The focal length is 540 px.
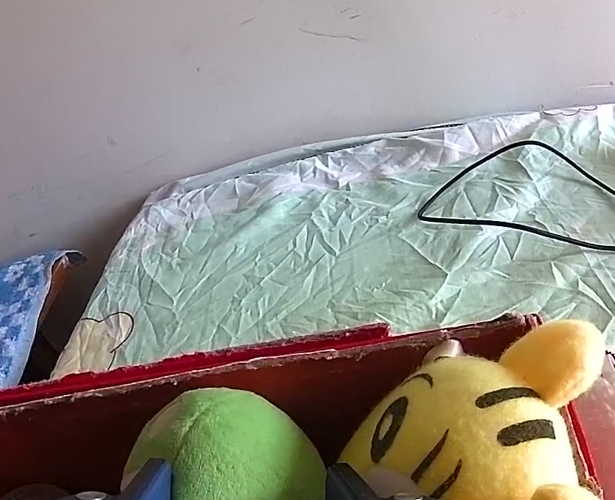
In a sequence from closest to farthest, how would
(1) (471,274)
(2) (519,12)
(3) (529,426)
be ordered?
(3) (529,426) → (1) (471,274) → (2) (519,12)

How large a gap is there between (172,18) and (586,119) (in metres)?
0.448

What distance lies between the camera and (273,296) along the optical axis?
43.7 cm

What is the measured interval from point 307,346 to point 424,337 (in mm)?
43

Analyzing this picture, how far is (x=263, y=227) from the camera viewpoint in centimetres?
52.4

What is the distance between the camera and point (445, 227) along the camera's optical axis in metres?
0.456

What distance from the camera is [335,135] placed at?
62.0 centimetres

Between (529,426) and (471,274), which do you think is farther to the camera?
(471,274)

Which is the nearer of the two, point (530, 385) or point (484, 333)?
point (530, 385)

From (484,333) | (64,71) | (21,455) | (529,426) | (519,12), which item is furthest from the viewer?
(64,71)

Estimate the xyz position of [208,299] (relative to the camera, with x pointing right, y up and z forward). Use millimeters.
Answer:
(-83, -41, 455)

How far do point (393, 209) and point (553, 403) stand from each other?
37.6 cm

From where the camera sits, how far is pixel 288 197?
55.6 cm

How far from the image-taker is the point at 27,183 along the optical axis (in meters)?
0.676

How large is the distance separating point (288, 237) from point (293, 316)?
108 mm

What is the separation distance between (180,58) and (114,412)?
0.468 meters

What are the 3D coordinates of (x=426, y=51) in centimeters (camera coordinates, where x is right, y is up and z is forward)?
(12.9, 21.7, 55.6)

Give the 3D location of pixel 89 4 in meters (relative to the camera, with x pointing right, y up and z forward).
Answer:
(-0.233, 0.284, 0.536)

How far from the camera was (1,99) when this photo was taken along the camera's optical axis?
60.2cm

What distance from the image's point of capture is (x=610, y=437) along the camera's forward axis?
19.7 centimetres

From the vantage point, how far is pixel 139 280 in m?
0.508

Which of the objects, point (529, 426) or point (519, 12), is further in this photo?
point (519, 12)

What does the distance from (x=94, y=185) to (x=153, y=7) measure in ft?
0.828
